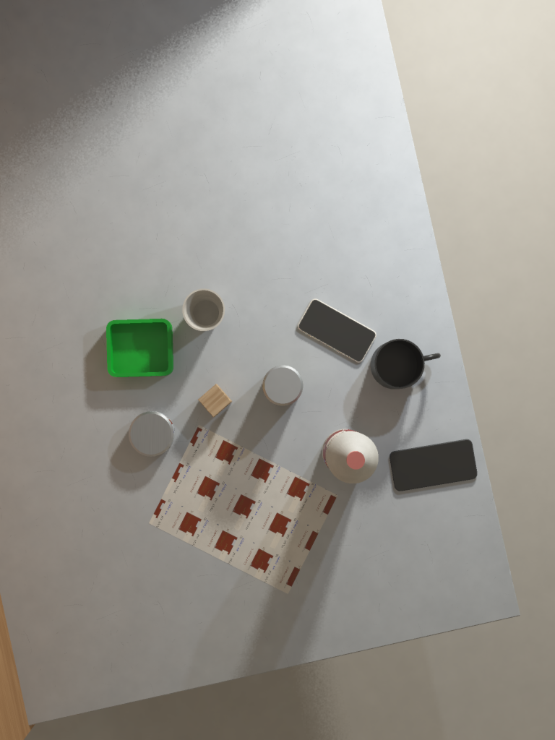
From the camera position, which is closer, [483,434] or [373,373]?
[373,373]

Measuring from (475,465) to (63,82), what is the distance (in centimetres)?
107.7

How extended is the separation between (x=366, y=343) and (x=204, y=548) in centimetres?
49.6

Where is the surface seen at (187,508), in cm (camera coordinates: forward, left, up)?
(229.0, 17.1, -26.4)

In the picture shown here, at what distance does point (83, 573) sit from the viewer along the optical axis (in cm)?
228.7

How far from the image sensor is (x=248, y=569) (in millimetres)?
2287

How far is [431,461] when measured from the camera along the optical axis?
7.495 feet

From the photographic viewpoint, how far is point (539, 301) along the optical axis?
2938 millimetres

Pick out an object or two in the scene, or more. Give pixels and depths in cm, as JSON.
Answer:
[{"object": "can", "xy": [151, 433], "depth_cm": 225.8}, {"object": "phone", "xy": [337, 330], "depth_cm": 229.0}]

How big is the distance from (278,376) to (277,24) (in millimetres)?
688

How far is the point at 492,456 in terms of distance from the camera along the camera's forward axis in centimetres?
292.9

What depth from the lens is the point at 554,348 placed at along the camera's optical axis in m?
2.936

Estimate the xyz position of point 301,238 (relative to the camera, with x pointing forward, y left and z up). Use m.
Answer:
(2.302, -0.046, 0.253)

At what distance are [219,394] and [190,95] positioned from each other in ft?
1.902

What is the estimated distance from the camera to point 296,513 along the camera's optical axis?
229.0 centimetres

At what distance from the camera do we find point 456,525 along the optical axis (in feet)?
7.512

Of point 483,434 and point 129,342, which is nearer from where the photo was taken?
point 129,342
